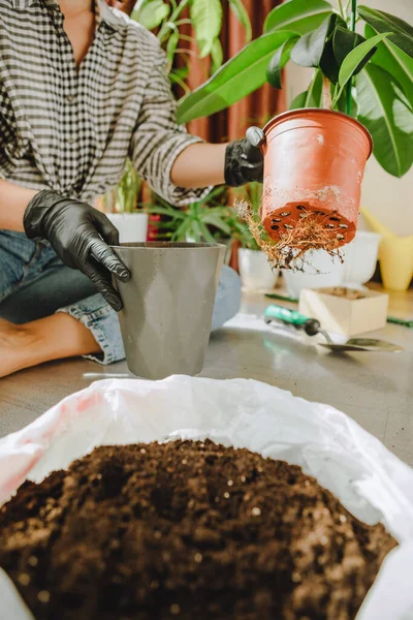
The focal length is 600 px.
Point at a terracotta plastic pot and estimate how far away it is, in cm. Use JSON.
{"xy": [314, 171], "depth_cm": 80.0}
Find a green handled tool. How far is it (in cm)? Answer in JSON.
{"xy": [317, 329], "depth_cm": 133.1}
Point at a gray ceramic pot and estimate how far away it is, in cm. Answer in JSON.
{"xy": [168, 306], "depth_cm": 95.2}
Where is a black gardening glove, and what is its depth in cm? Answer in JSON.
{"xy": [78, 239], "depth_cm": 99.7}
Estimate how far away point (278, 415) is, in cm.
78.3
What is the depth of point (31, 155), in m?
1.250
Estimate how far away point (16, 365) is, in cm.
110.2
